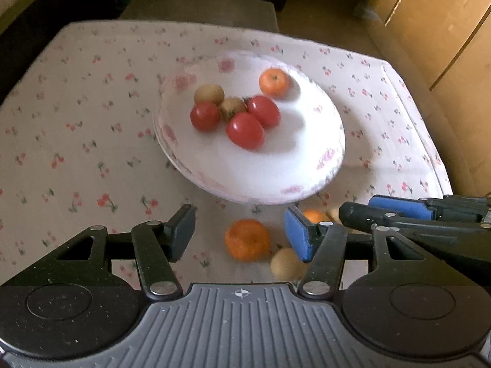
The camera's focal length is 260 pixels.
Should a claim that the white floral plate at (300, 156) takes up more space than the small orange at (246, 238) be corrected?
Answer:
no
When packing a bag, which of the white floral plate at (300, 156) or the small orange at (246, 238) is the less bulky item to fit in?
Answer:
the small orange
